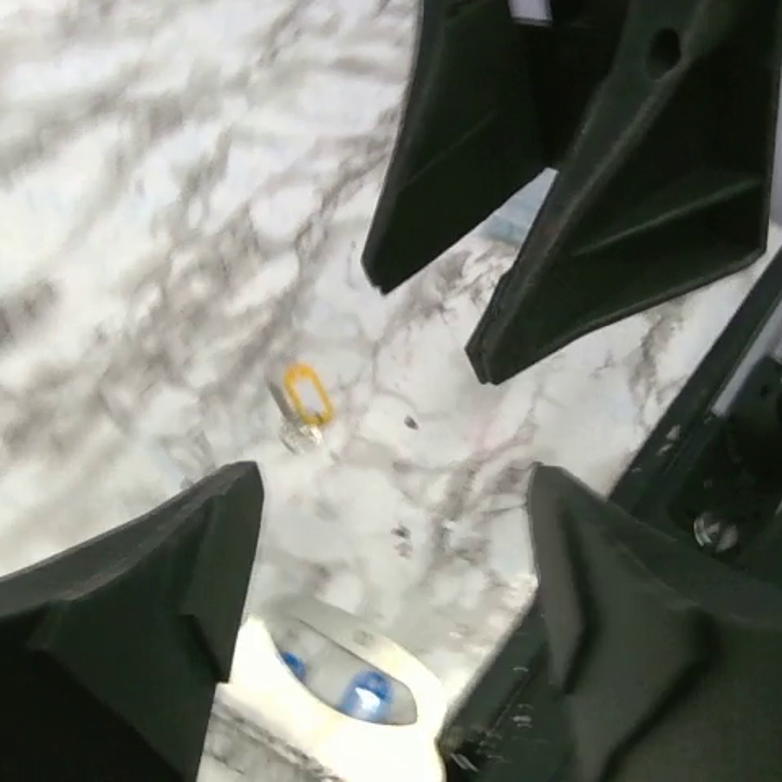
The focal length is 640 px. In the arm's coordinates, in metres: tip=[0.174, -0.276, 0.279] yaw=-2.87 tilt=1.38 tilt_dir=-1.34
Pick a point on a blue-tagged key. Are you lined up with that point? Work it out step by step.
Blue-tagged key: at (369, 696)
Spot straight below the gripper: (302, 642)
Error right in the image ≈ 0.041 m
Error up in the image ≈ -0.028 m
Image right, in the arm's axes = (cos(yaw), sin(yaw)) = (cos(-2.87), sin(-2.87)) = (-0.963, -0.268)
Image up, in the arm's axes = (-sin(yaw), cos(yaw)) = (0.268, -0.963)
Move = error right * image right + error up * image up = 0.041 * (-0.963, -0.268) + (-0.028) * (0.268, -0.963) = (-0.047, 0.016) m
Goal = tip + move = (0.174, -0.276) + (-0.047, 0.016) = (0.127, -0.260) m
Distance to move = sqrt((-0.047)^2 + 0.016^2) = 0.050 m
Lined up (within 0.02 m)? 0.050 >= 0.02, so no
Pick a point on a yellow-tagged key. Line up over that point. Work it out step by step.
Yellow-tagged key: at (295, 373)
Spot straight below the gripper: (302, 642)
Error right in the image ≈ -0.022 m
Error up in the image ≈ 0.176 m
Image right, in the arm's axes = (cos(yaw), sin(yaw)) = (cos(-2.87), sin(-2.87)) = (-0.963, -0.268)
Image up, in the arm's axes = (-sin(yaw), cos(yaw)) = (0.268, -0.963)
Move = error right * image right + error up * image up = -0.022 * (-0.963, -0.268) + 0.176 * (0.268, -0.963) = (0.068, -0.164) m
Goal = tip + move = (0.174, -0.276) + (0.068, -0.164) = (0.242, -0.440) m
Distance to move = sqrt(0.068^2 + (-0.164)^2) = 0.178 m
Lined up before moving (within 0.02 m)? 0.178 >= 0.02, so no
